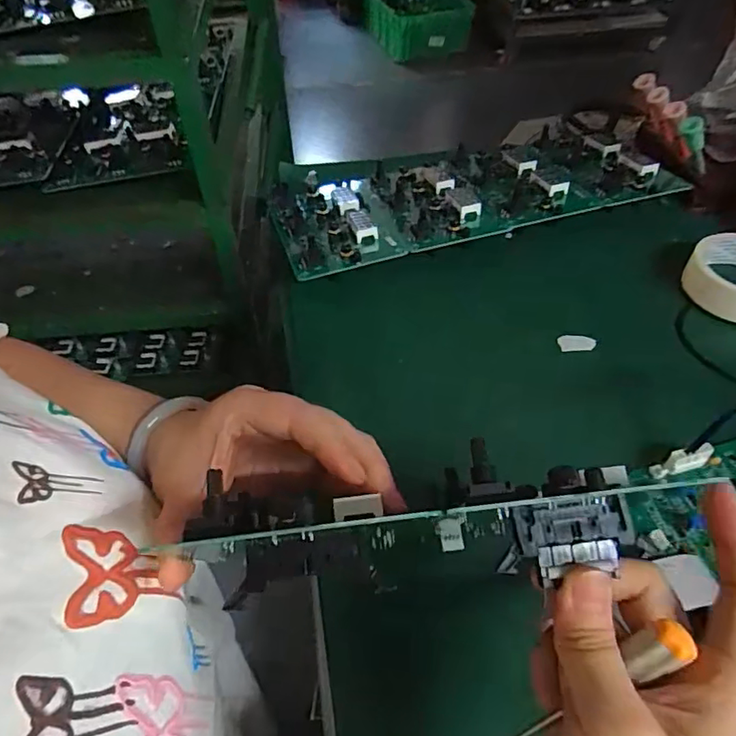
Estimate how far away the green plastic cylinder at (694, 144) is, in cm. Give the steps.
Endpoints: (699, 116), (699, 173)
Physical span ~ 5.6 cm
Span in pixels = 173 - 116 = 57 px
Focal length ~ 540 px
Depth = focal length * physical span / span in pixels = 540 * 5.6 / 57 = 53.1 cm
